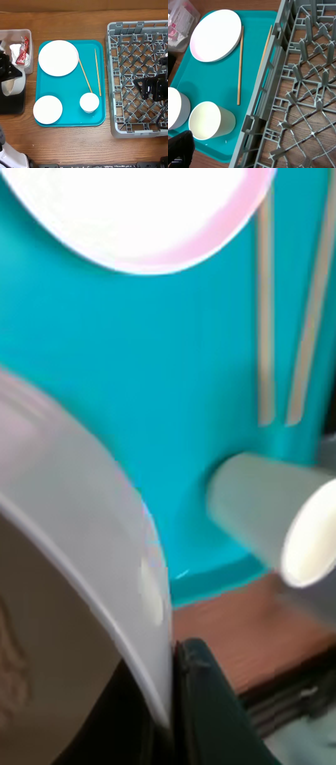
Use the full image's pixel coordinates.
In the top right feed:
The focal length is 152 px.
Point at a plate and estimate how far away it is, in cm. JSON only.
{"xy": [214, 35], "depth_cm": 49.1}
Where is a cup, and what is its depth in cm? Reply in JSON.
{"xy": [211, 121], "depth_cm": 30.1}
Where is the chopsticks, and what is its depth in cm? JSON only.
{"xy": [240, 65], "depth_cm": 41.5}
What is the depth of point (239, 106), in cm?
38.2
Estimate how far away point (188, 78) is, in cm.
47.1
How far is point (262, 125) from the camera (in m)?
0.326
